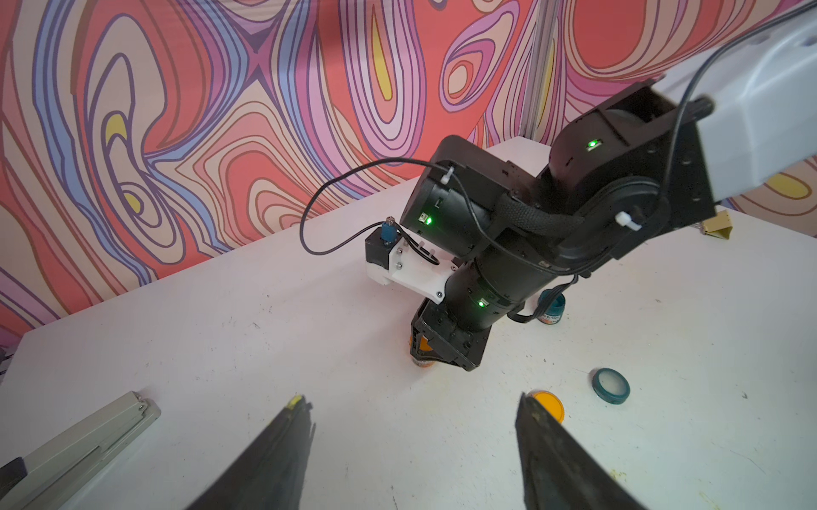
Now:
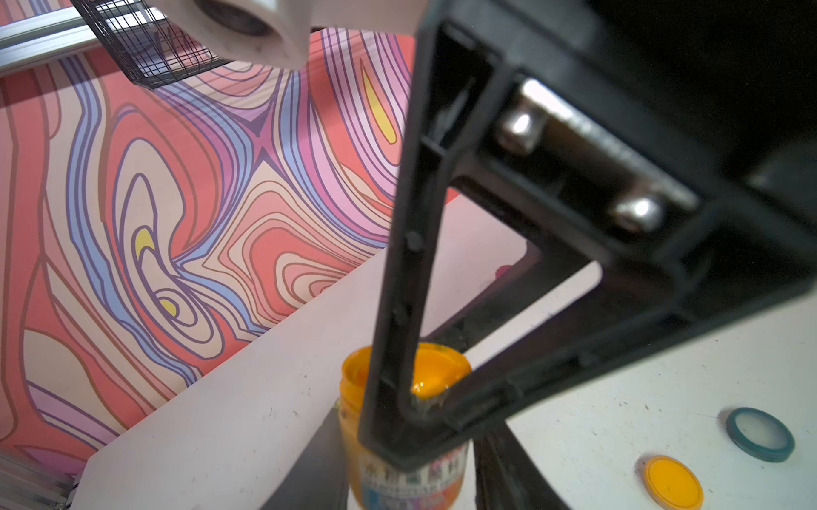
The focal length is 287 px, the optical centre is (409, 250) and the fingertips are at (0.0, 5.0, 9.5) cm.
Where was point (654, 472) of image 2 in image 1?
[541, 399]
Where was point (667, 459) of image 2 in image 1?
[549, 393]
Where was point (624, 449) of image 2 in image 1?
[521, 385]
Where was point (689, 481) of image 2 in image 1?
[559, 408]
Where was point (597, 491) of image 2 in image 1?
[494, 408]
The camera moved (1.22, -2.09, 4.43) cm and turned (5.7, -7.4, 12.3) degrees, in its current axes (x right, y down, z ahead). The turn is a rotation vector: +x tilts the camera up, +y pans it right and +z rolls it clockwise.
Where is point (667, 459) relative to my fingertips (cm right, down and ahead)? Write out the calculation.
Same point in image 1: (549, 393)
Lens distortion: small
Without the rotation = (549, 393) rotated by (-5.7, 7.4, -12.3) degrees = (643, 402)
Shift in y = 402 − 459 = -57 px
Pixels from centre = 402 − 250 = 152 px
Depth = (focal length × move down − pixels from centre × move ahead) / shift = (287 × (-2.09) − 152 × 4.43) / (-57) = (-599.83 − 673.36) / (-57) = -1273.19 / (-57) = 22.3 cm
Right of the camera ≈ 20.1 cm
Down from the camera ≈ 15.3 cm
From the fingertips = (right, down, depth) − fingertips = (20.1, 15.3, 22.3) − (0.0, 5.0, 9.5) = (20.1, 10.3, 12.8) cm
Would the fingertips close on that exact spot? no
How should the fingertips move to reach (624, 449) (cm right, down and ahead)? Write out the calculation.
Same point in image 1: (521, 385)
Lens distortion: small
Without the rotation = (521, 385) rotated by (-5.7, 7.4, -12.3) degrees = (607, 397)
Shift in y = 397 − 449 = -52 px
Pixels from centre = 397 − 250 = 147 px
Depth = (focal length × move down − pixels from centre × move ahead) / shift = (287 × (-2.09) − 147 × 4.43) / (-52) = (-599.83 − 651.21) / (-52) = -1251.04 / (-52) = 24.1 cm
Right of the camera ≈ 18.1 cm
Down from the camera ≈ 15.8 cm
From the fingertips = (right, down, depth) − fingertips = (18.1, 15.8, 24.1) − (0.0, 5.0, 9.5) = (18.1, 10.8, 14.6) cm
Would the fingertips close on that exact spot? no
